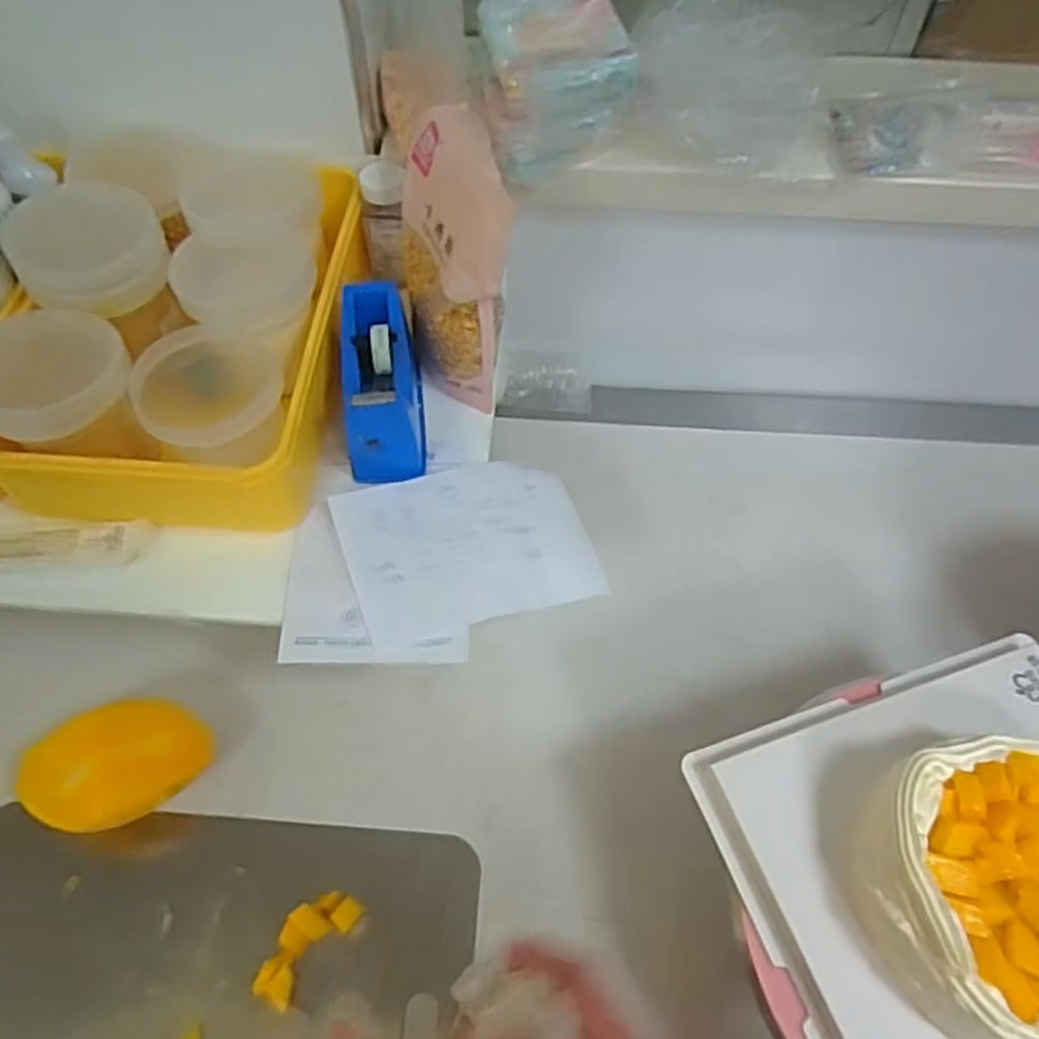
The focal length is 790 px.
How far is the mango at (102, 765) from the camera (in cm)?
61.2
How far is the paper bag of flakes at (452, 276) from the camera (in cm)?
59.4
